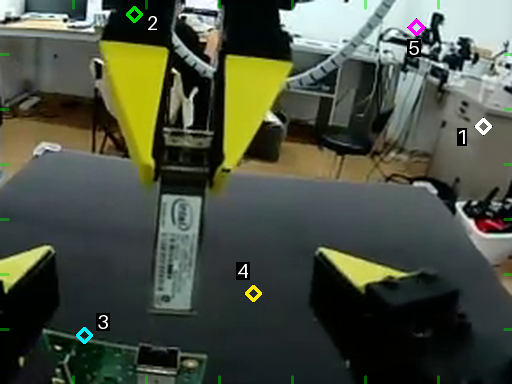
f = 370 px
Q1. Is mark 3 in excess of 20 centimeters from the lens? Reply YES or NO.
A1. YES

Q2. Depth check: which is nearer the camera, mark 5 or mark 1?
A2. Mark 1

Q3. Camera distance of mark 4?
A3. 37 centimeters

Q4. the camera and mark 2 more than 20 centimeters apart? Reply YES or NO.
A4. NO

